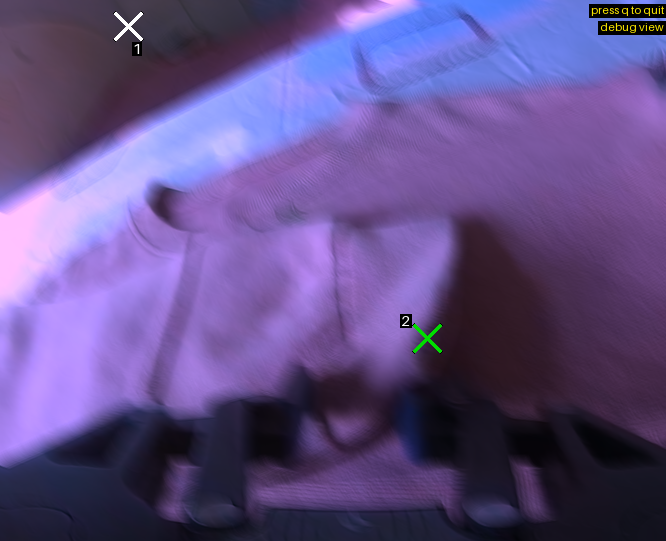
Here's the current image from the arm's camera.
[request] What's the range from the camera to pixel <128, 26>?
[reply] 2.14 m.
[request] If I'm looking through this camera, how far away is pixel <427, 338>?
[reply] 0.14 m.
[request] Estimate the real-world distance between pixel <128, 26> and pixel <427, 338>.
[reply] 2.66 m.
